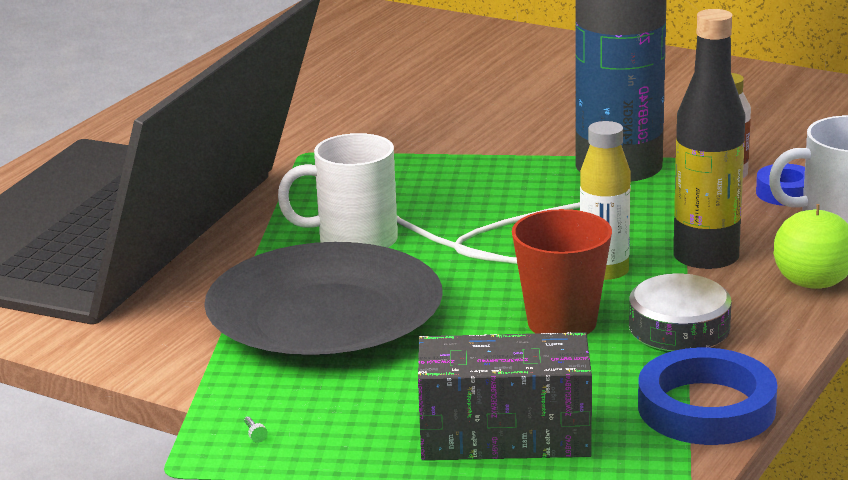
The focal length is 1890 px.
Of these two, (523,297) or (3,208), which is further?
(3,208)

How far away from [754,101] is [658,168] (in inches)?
8.57

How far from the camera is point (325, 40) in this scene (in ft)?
7.449

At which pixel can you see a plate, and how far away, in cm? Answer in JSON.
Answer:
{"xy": [323, 298], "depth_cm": 167.1}

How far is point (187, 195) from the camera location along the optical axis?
1.716m

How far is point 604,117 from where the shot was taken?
1.850 meters

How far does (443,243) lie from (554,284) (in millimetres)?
218

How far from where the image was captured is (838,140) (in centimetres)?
180.1

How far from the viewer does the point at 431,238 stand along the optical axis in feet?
5.815

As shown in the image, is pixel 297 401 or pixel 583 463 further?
pixel 297 401

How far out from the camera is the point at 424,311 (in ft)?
5.288

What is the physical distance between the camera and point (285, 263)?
1708 millimetres

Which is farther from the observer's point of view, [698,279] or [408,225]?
[408,225]

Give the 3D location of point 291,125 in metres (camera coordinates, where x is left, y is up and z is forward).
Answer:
(0.143, 0.123, 2.039)

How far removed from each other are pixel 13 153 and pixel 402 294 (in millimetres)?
2330

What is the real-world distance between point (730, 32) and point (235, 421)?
0.540 metres

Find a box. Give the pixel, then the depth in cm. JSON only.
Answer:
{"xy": [505, 396], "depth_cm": 141.3}

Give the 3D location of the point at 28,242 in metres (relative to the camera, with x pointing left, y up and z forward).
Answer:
(0.372, -0.002, 1.777)

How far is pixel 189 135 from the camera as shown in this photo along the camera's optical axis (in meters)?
1.649
